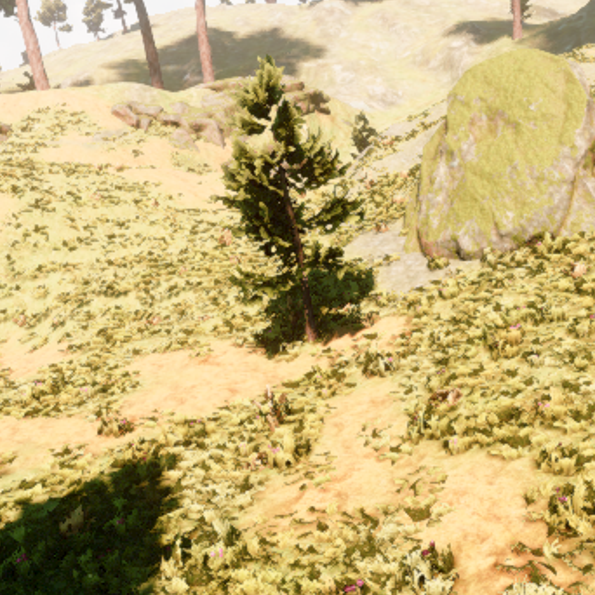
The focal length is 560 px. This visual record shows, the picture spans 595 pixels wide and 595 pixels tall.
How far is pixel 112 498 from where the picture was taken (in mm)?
7826

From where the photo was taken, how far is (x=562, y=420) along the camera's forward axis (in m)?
7.20

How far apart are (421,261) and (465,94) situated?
4797 millimetres

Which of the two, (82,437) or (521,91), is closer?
(82,437)

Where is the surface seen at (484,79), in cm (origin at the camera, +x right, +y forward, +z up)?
(509, 1477, 588)

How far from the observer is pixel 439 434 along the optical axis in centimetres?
784

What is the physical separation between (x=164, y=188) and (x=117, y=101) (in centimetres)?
1692

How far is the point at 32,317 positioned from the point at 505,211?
14.9 meters

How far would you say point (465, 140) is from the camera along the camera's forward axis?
14.3 metres

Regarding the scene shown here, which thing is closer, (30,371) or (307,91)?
(30,371)

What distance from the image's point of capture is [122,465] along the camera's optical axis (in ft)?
29.8

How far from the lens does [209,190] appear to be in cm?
2346

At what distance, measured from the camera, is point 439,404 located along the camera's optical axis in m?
8.78

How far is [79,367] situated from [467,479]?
35.5 feet

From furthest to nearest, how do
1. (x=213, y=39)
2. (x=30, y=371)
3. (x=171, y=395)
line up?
(x=213, y=39) > (x=30, y=371) > (x=171, y=395)

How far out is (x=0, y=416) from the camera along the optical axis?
39.8 ft

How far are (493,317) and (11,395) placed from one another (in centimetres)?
1067

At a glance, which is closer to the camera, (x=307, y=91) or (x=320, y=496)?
(x=320, y=496)

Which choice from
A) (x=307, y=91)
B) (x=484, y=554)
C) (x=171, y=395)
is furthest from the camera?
(x=307, y=91)

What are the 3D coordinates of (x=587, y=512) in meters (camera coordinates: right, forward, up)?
(2.95, 5.36, -2.18)

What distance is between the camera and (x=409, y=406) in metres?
8.89

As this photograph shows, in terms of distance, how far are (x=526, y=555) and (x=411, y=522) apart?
1.41 m

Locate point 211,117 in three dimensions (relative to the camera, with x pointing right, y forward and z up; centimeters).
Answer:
(-557, 3814, 1199)
